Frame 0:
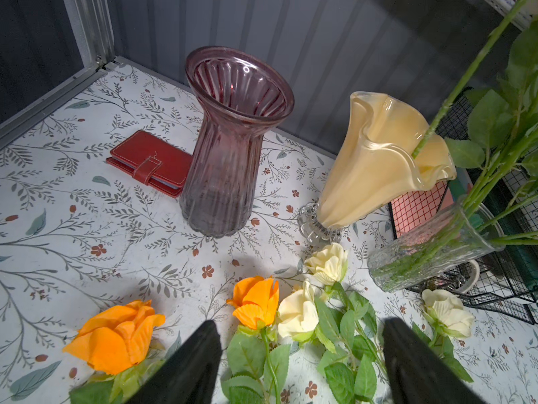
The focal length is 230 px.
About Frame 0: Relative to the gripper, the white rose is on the right.
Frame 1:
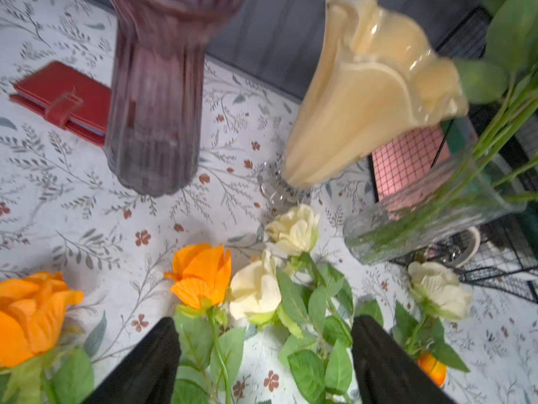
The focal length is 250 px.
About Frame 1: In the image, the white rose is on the right.
